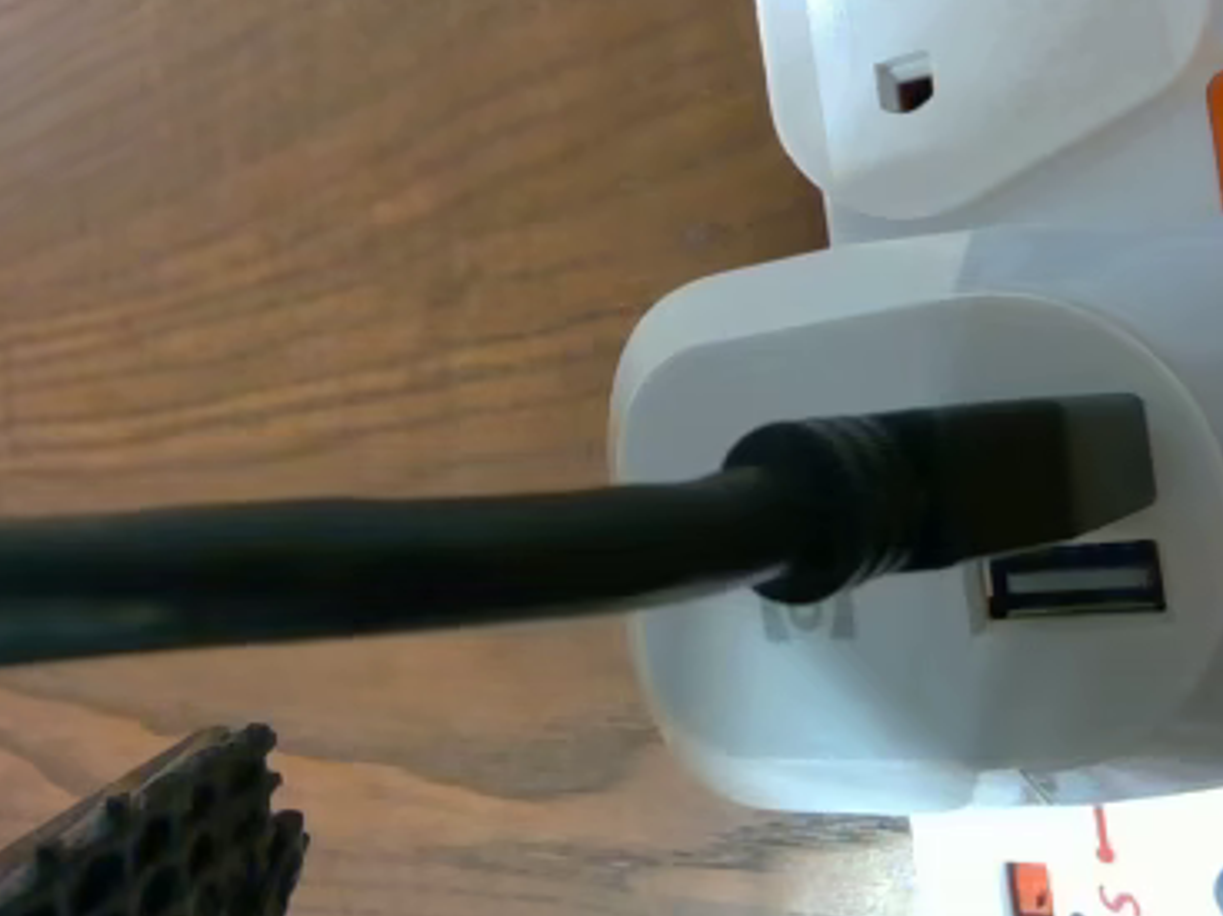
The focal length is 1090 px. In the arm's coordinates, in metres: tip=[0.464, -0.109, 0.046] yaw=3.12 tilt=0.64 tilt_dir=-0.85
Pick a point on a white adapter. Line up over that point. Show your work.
White adapter: at (908, 697)
Going straight down, the gripper lands at: (767, 788)
Gap right in the image ~ 0.014 m
Gap up in the image ~ 0.009 m
Image right, in the arm's axes = (cos(yaw), sin(yaw)) = (cos(3.12), sin(3.12)) = (-1.000, 0.022)
Image up, in the arm's axes = (-sin(yaw), cos(yaw)) = (-0.022, -1.000)
Move = gap right * image right + gap up * image up = 0.014 * (-1.000, 0.022) + 0.009 * (-0.022, -1.000) = (-0.014, -0.009) m
Goal = tip + move = (0.464, -0.109) + (-0.014, -0.009) = (0.450, -0.118) m
Distance to move = sqrt((-0.014)**2 + (-0.009)**2) = 0.017 m
Lined up before moving (within 0.02 m)? 0.017 < 0.02, so yes
